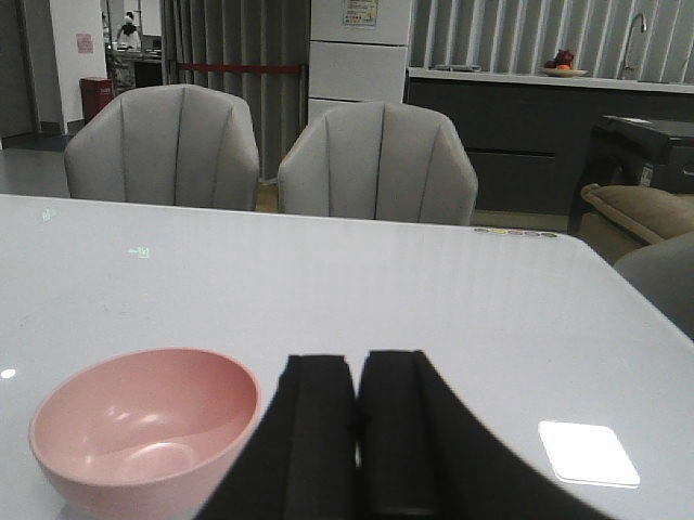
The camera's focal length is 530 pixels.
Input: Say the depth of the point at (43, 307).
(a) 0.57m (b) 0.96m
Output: (a)
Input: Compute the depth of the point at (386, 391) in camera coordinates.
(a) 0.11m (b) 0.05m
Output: (a)
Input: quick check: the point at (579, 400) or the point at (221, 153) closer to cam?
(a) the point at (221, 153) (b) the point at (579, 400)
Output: (b)
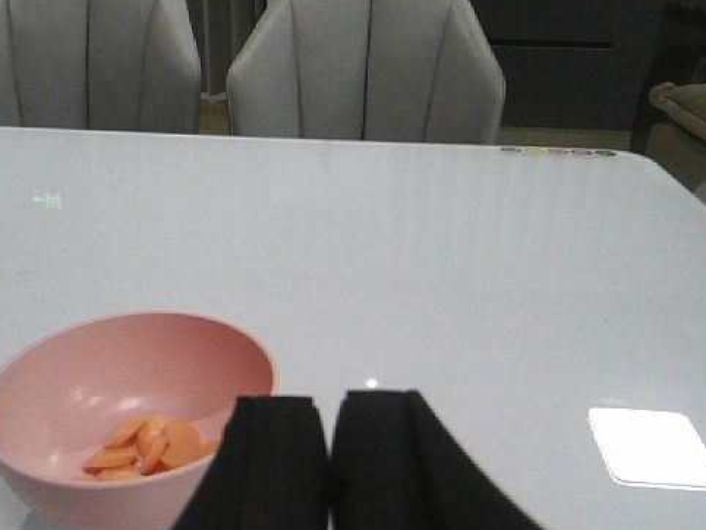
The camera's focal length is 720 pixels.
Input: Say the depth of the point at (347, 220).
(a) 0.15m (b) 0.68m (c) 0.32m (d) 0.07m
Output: (b)
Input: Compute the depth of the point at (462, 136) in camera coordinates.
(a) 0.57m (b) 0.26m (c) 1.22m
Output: (c)
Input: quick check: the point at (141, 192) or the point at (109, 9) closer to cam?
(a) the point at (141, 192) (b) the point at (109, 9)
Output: (a)
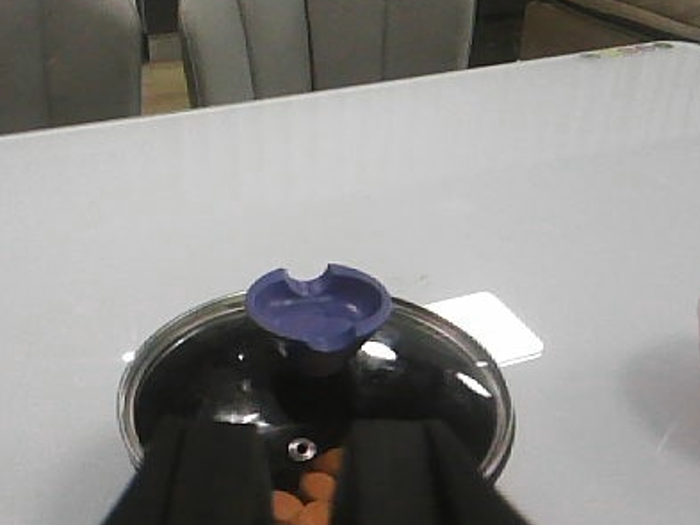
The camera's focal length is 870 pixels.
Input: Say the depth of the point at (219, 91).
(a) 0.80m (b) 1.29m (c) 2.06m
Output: (b)
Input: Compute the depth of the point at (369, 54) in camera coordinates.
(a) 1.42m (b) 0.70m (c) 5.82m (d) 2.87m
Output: (a)
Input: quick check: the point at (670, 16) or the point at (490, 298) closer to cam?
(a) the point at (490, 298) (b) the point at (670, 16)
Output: (a)
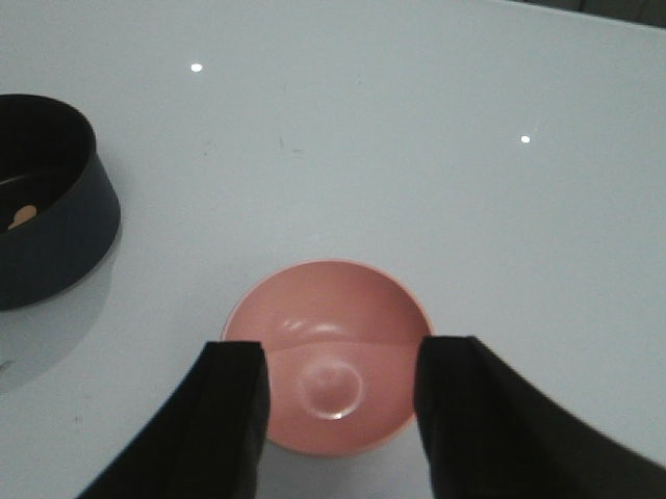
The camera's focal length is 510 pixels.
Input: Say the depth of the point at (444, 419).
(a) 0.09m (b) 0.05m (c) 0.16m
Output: (a)
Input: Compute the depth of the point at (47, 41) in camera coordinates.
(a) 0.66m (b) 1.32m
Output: (a)
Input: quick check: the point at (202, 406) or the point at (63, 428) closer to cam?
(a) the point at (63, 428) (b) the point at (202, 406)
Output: (b)
